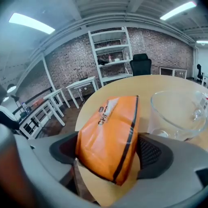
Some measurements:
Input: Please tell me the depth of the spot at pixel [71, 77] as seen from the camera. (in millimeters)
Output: Its depth is about 2209 mm.
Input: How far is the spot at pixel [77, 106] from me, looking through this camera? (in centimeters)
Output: 189.7 cm, roughly.
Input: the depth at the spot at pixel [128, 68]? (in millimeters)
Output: The depth is 1950 mm.
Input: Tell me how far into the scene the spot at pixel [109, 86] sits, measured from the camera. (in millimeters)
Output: 534 mm.
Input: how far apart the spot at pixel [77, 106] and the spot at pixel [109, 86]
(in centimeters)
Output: Just about 164.4 cm.
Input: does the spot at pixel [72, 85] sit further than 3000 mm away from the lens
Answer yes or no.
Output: no
